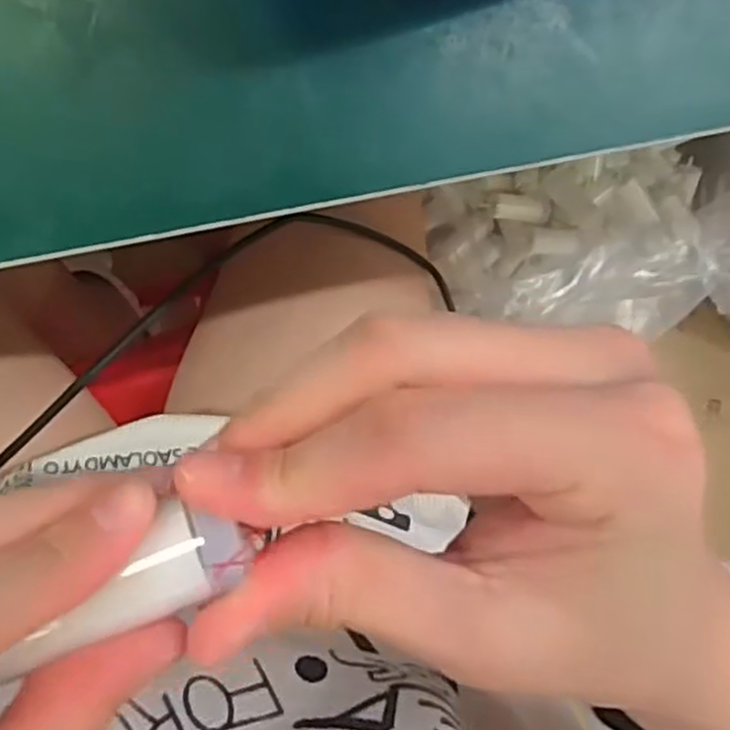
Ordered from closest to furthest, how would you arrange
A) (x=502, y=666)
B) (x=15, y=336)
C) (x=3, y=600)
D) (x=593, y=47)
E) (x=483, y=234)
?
(x=3, y=600) < (x=502, y=666) < (x=593, y=47) < (x=15, y=336) < (x=483, y=234)

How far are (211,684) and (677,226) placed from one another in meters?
0.54

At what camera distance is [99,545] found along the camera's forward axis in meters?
0.13

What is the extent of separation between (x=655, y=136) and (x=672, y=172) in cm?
44.2

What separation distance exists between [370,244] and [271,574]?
0.36 meters

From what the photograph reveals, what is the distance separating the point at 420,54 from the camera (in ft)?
0.72

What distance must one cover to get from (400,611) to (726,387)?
111.4cm

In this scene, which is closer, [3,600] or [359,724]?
[3,600]

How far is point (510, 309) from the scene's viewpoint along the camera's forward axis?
19.12 inches

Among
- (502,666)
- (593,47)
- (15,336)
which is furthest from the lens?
(15,336)

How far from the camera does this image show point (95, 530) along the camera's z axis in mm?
127

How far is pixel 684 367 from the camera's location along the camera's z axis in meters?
1.09

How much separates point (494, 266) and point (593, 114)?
39.0 centimetres

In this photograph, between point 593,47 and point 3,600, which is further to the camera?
point 593,47

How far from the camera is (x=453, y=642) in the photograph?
0.15 m

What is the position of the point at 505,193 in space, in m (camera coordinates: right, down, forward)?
(0.113, -0.143, 0.608)

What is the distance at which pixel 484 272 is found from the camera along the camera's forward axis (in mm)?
622

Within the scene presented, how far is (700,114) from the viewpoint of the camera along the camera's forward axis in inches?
9.36

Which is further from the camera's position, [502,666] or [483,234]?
[483,234]

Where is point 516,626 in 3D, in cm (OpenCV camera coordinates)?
(2.6, 4.6, 14.6)

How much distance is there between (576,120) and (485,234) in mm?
378

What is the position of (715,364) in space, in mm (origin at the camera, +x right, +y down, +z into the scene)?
(490, -10, 1119)

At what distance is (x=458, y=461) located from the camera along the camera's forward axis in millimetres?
130
